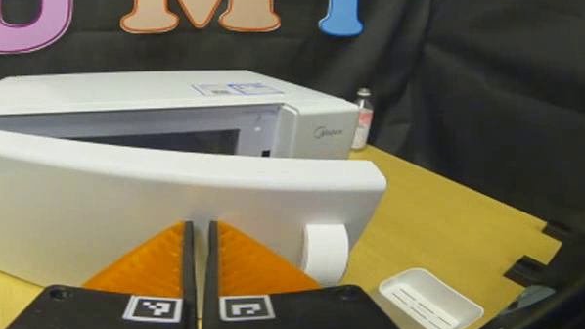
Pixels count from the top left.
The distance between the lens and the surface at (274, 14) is 0.644 meters.
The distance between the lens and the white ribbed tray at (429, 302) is 0.319 meters.
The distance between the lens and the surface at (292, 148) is 0.288 meters.
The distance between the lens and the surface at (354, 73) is 0.822 meters.
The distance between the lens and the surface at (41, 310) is 0.057 meters.
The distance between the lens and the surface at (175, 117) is 0.236 meters.
